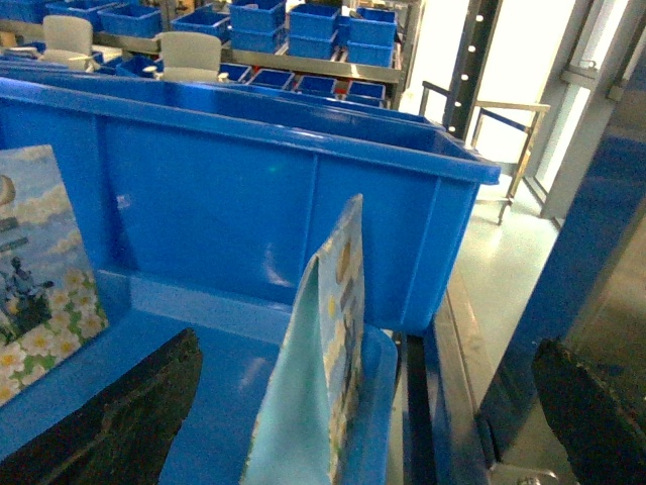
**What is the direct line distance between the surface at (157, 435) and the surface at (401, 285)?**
about 297mm

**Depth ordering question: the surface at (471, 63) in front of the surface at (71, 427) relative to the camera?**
no

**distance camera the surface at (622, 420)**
about 73mm

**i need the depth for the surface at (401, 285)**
about 360mm

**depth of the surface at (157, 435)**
about 80mm

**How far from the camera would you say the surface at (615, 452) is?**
about 74mm

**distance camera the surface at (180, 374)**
about 86mm

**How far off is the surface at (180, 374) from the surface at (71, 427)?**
about 23mm

